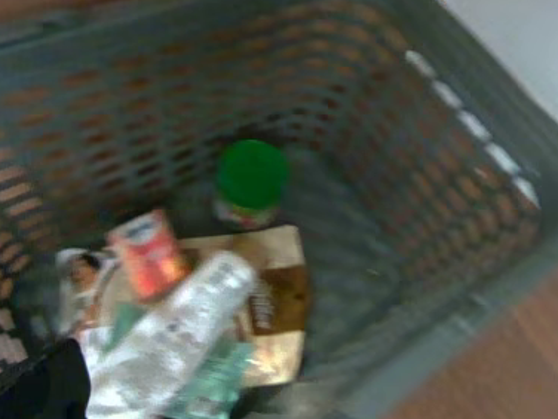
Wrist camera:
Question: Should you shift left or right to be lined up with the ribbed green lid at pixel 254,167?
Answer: Left

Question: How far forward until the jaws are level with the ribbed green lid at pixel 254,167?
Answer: 14.2 inches

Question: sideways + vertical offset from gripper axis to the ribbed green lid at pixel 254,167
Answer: 2.9 inches to the left, 4.4 inches down

